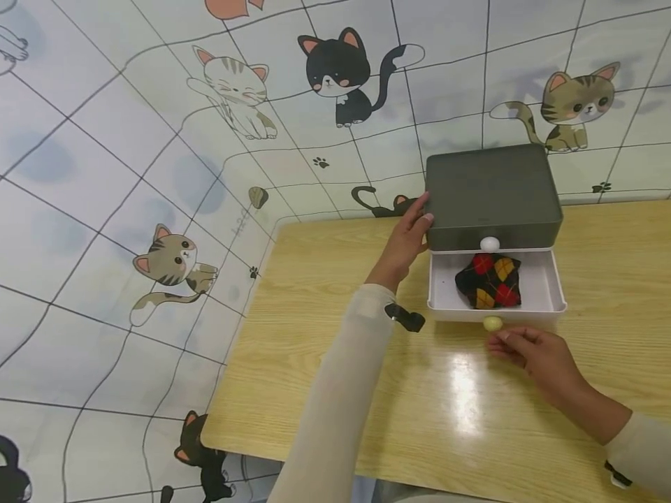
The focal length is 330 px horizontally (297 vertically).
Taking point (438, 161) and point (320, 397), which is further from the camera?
point (438, 161)

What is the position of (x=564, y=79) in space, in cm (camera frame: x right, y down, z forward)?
(36.2, -30.3, 50.1)

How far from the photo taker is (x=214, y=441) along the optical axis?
2.055 ft

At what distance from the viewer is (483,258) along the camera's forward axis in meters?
0.552

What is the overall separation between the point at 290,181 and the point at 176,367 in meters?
0.475

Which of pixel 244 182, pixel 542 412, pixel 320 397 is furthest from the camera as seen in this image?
pixel 244 182

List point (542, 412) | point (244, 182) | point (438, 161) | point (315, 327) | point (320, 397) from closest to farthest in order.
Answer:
point (320, 397), point (542, 412), point (438, 161), point (315, 327), point (244, 182)

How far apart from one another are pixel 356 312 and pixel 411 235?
0.512 ft

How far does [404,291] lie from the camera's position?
0.705 metres

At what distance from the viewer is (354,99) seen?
0.573m

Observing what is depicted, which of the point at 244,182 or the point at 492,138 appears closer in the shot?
the point at 492,138

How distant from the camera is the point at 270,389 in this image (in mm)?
653

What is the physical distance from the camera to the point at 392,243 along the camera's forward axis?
1.674ft

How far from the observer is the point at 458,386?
0.544 m

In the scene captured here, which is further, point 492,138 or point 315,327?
point 315,327

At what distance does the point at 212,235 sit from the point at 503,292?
557mm

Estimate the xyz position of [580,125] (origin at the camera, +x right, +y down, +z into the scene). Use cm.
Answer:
(43.2, -24.7, 55.4)

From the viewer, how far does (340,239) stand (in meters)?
0.833

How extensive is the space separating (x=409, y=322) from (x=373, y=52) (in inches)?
17.80

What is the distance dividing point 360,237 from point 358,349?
1.398 ft

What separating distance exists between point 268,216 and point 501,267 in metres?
0.572

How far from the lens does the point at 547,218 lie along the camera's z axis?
18.17 inches

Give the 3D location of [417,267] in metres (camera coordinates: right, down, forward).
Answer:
(0.196, 0.042, 0.778)
